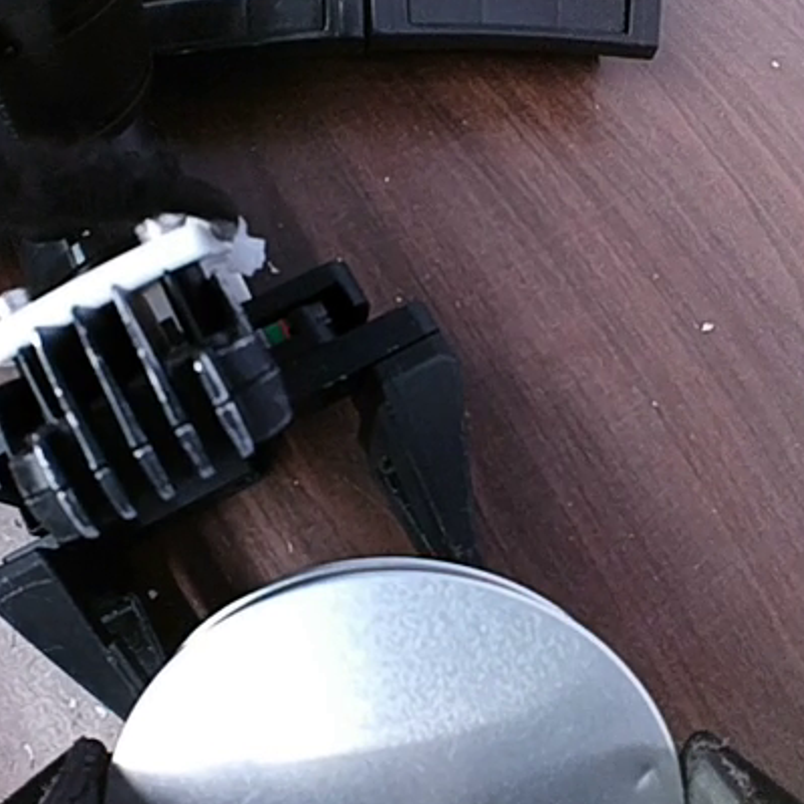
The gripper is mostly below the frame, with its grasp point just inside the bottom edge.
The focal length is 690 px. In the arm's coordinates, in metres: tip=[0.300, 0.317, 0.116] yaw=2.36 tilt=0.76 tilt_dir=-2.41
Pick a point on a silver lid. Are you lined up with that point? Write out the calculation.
Silver lid: at (377, 734)
Spot straight below the gripper: (395, 784)
Error right in the picture ≈ -0.003 m
Error up in the picture ≈ 0.010 m
Picture right, in the arm's axes = (cos(yaw), sin(yaw)) = (cos(2.36), sin(2.36)) = (-0.710, 0.704)
Picture up, in the arm's axes = (-sin(yaw), cos(yaw)) = (-0.704, -0.710)
Move = error right × picture right + error up × picture up = -0.003 × (-0.710, 0.704) + 0.010 × (-0.704, -0.710) = (-0.005, -0.009) m
New position = tip + move = (0.300, 0.317) + (-0.005, -0.009) = (0.295, 0.308) m
Length of the move = √((-0.005)² + (-0.009)²) = 0.010 m
Lined up (within 0.02 m)? 0.010 < 0.02, so yes
